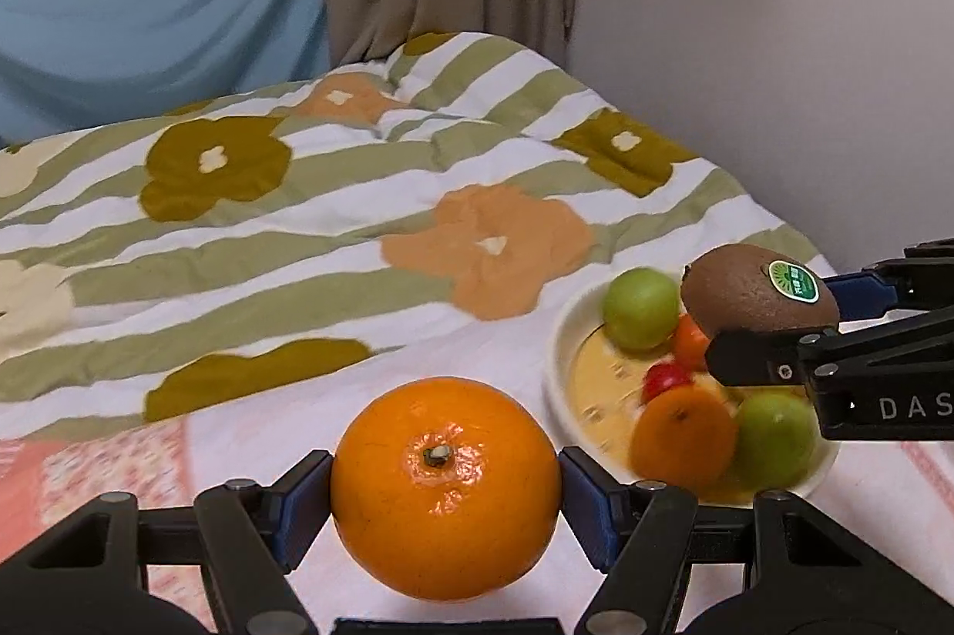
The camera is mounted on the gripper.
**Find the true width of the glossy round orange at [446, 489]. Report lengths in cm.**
I'd say 5.5 centimeters.

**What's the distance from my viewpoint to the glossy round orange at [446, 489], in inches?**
It's roughly 4.9 inches from the lens.

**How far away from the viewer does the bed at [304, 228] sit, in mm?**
Close to 773 millimeters.

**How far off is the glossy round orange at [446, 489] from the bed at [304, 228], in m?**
approx 0.701 meters

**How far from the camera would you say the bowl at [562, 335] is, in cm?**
Looks like 35.6 centimeters.

